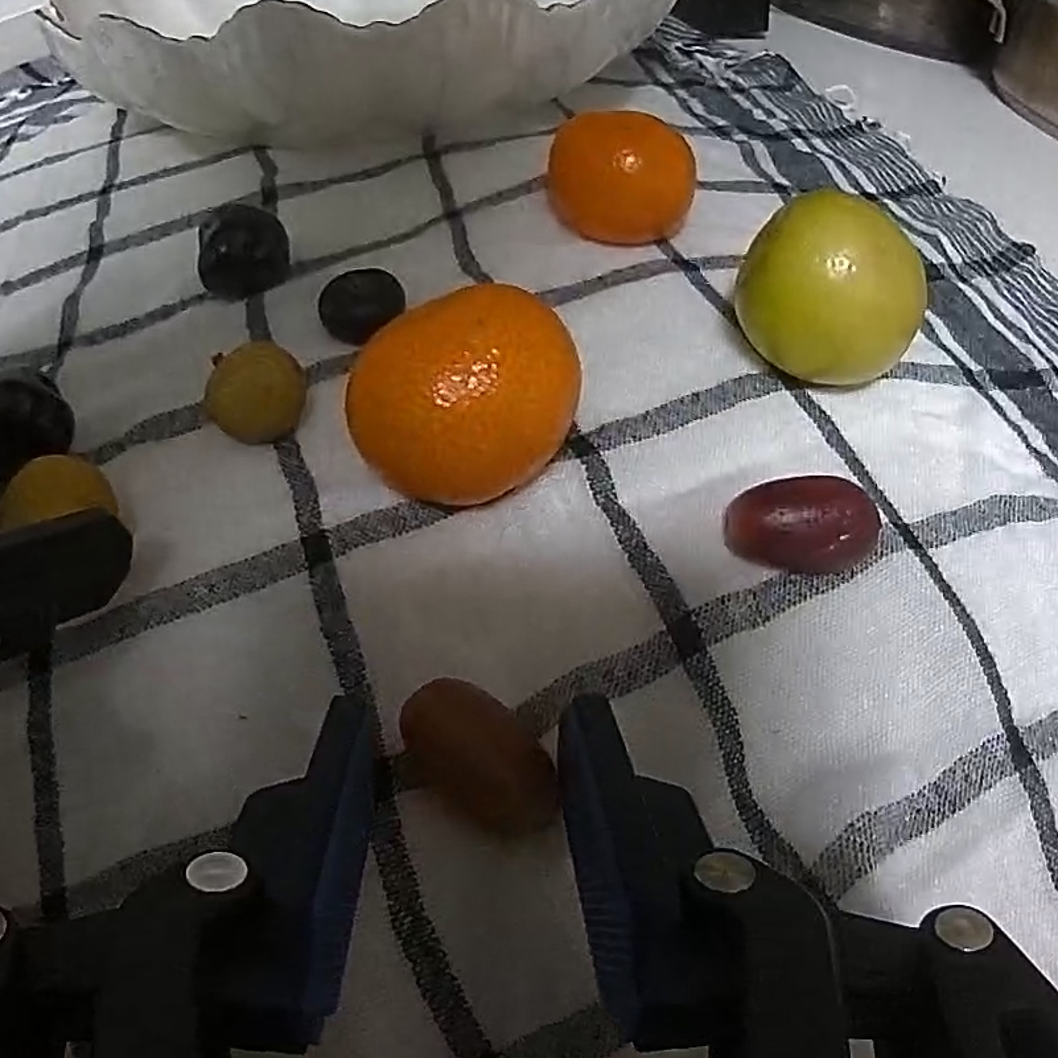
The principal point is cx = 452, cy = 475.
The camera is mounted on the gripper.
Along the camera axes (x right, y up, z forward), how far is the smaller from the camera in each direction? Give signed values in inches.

(1.7, 3.6, 8.5)

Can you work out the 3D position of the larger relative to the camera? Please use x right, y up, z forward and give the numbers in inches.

(0.0, 0.7, 5.7)

